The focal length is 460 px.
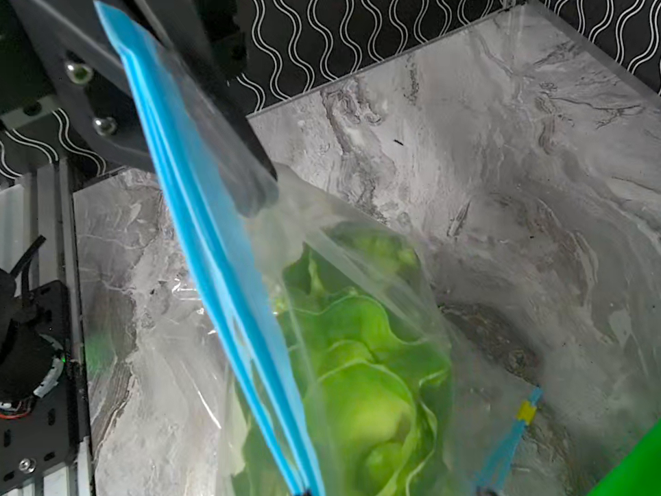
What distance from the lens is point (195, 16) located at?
0.480 ft

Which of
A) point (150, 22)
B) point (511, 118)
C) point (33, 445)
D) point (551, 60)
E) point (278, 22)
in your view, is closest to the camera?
point (150, 22)

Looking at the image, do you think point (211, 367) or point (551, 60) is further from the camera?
point (551, 60)

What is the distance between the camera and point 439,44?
2.234ft

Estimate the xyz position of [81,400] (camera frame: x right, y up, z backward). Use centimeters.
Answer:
(-23.6, -13.9, -48.3)

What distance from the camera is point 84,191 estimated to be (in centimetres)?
65.8

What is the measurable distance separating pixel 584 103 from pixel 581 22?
17.6 centimetres

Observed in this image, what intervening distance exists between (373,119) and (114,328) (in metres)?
0.38

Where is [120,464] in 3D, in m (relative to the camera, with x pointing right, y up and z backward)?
(-0.184, -0.182, -0.441)

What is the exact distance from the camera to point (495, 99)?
0.59 m

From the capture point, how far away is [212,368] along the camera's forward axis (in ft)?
1.55

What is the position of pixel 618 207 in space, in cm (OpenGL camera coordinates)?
(31.4, 4.2, -46.4)

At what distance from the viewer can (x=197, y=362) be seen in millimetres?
479

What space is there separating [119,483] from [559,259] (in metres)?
0.46

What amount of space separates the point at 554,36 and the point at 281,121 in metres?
0.41

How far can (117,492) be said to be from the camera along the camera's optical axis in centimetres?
42.8

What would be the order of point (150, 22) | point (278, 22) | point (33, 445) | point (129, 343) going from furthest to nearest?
point (278, 22)
point (129, 343)
point (33, 445)
point (150, 22)

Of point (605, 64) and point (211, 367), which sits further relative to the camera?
point (605, 64)

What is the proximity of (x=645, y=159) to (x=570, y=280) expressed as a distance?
0.612 feet

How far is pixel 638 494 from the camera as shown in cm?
26.5

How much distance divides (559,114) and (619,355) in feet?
1.00

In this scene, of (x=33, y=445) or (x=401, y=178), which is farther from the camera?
(x=401, y=178)

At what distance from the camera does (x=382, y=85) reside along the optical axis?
0.65 meters
